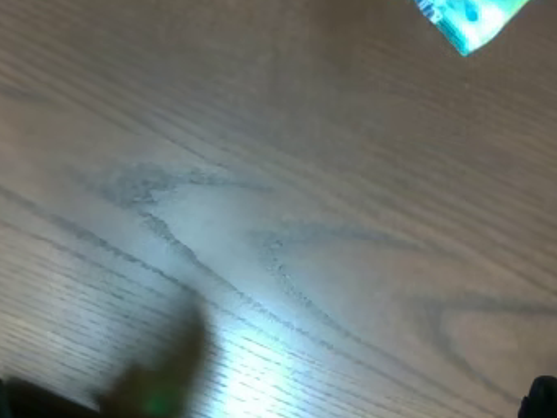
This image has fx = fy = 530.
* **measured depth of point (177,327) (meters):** 0.345
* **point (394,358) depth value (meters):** 0.350
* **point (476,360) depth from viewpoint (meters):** 0.350
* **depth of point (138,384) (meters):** 0.352
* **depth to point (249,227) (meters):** 0.333
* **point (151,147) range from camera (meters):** 0.323
